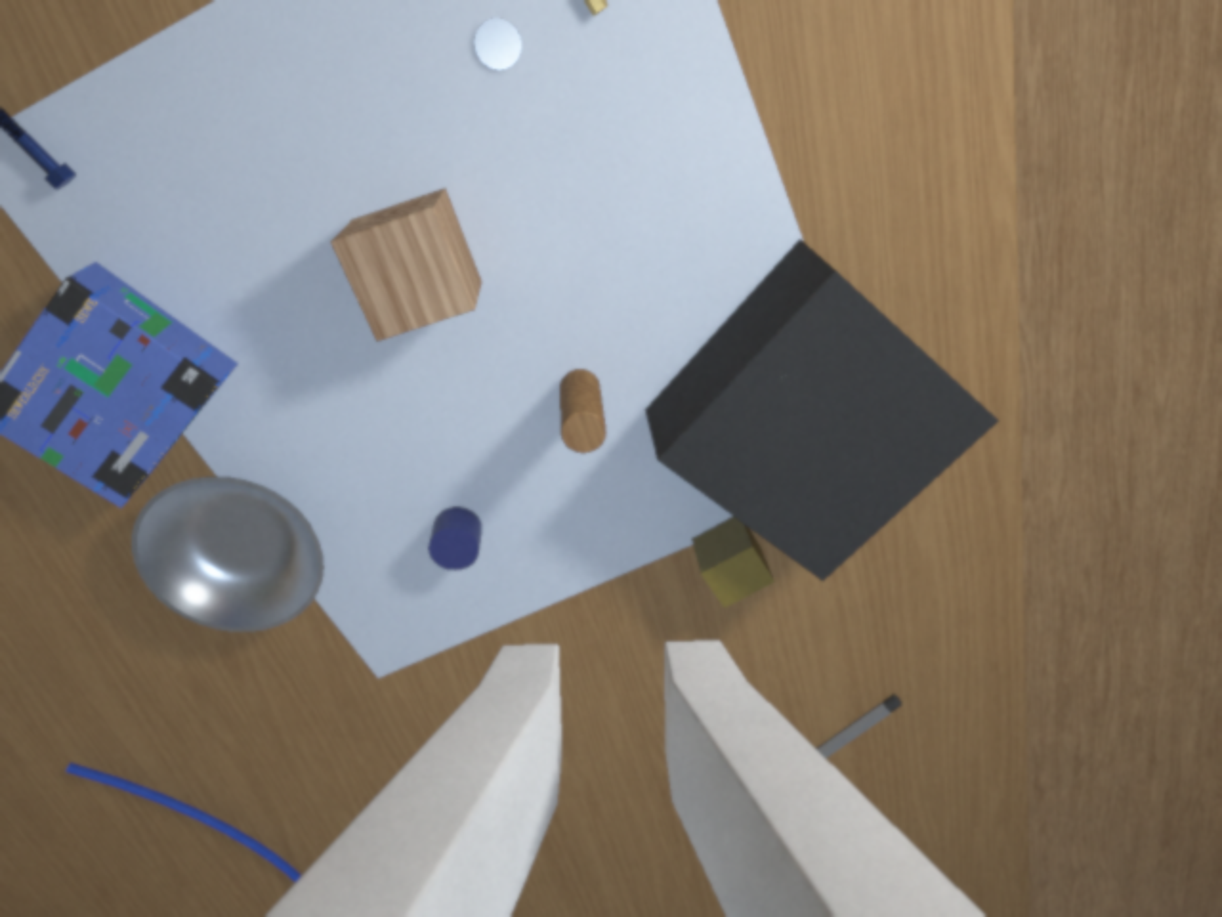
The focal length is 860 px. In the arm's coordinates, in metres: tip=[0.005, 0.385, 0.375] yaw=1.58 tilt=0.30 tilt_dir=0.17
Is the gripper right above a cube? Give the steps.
Cube: pixel (409, 264)
Going straight down, the gripper lands at: (569, 242)
Error right in the picture ≈ -0.076 m
Error up in the picture ≈ 0.005 m (measured in the arm's xy plane; from this camera angle, the point appears below the landing spot)
Picture right, in the arm's axes = (cos(yaw), sin(yaw)) = (cos(1.58), sin(1.58)) = (-0.009, 1.000)
Picture up, in the arm's axes = (-sin(yaw), cos(yaw)) = (-1.000, -0.009)
Move = error right × picture right + error up × picture up = -0.076 × (-0.009, 1.000) + 0.005 × (-1.000, -0.009) = (-0.004, -0.076) m
New position = tip + move = (0.005, 0.385) + (-0.004, -0.076) = (0.001, 0.309) m
Length of the move = √((-0.004)² + (-0.076)²) = 0.076 m
Lined up (within 0.02 m)? 0.076 ≥ 0.02, so no
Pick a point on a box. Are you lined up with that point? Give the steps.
Box: pixel (812, 415)
Going straight down, the gripper lands at: (569, 242)
Error right in the picture ≈ 0.118 m
Error up in the picture ≈ -0.076 m
Picture right, in the arm's axes = (cos(yaw), sin(yaw)) = (cos(1.58), sin(1.58)) = (-0.009, 1.000)
Picture up, in the arm's axes = (-sin(yaw), cos(yaw)) = (-1.000, -0.009)
Move = error right × picture right + error up × picture up = 0.118 × (-0.009, 1.000) + (-0.076) × (-1.000, -0.009) = (0.075, 0.119) m
New position = tip + move = (0.005, 0.385) + (0.075, 0.119) = (0.080, 0.504) m
Length of the move = √(0.075² + 0.119²) = 0.141 m
Lined up (within 0.02 m)? 0.141 ≥ 0.02, so no
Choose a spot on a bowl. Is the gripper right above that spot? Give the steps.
Bowl: pixel (228, 554)
Going straight down, the gripper lands at: (569, 242)
Error right in the picture ≈ -0.216 m
Error up in the picture ≈ -0.180 m
Picture right, in the arm's axes = (cos(yaw), sin(yaw)) = (cos(1.58), sin(1.58)) = (-0.009, 1.000)
Picture up, in the arm's axes = (-sin(yaw), cos(yaw)) = (-1.000, -0.009)
Move = error right × picture right + error up × picture up = -0.216 × (-0.009, 1.000) + (-0.180) × (-1.000, -0.009) = (0.182, -0.214) m
New position = tip + move = (0.005, 0.385) + (0.182, -0.214) = (0.187, 0.171) m
Length of the move = √(0.182² + (-0.214)²) = 0.281 m
Lined up (within 0.02 m)? 0.281 ≥ 0.02, so no
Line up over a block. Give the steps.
Block: pixel (732, 560)
Going straight down, the gripper lands at: (569, 242)
Error right in the picture ≈ 0.087 m
Error up in the picture ≈ -0.181 m
Picture right, in the arm's axes = (cos(yaw), sin(yaw)) = (cos(1.58), sin(1.58)) = (-0.009, 1.000)
Picture up, in the arm's axes = (-sin(yaw), cos(yaw)) = (-1.000, -0.009)
Move = error right × picture right + error up × picture up = 0.087 × (-0.009, 1.000) + (-0.181) × (-1.000, -0.009) = (0.180, 0.089) m
New position = tip + move = (0.005, 0.385) + (0.180, 0.089) = (0.185, 0.474) m
Length of the move = √(0.180² + 0.089²) = 0.201 m
Already lined up (within 0.02 m)? 0.201 ≥ 0.02, so no
